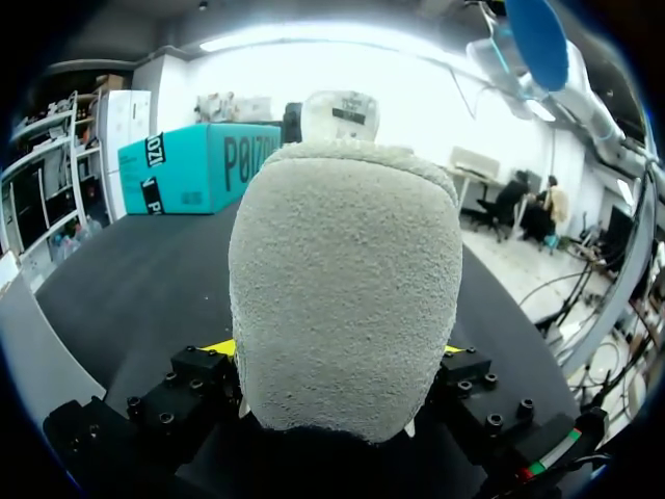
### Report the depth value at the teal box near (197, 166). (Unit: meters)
0.287 meters.

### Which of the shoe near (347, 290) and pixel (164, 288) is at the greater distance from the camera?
Pixel (164, 288).

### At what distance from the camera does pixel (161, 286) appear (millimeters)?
167 millimeters.

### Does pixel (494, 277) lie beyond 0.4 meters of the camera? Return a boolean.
False

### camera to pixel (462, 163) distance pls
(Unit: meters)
2.869 meters.

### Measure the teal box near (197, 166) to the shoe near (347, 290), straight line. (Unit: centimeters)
35.8 centimeters.

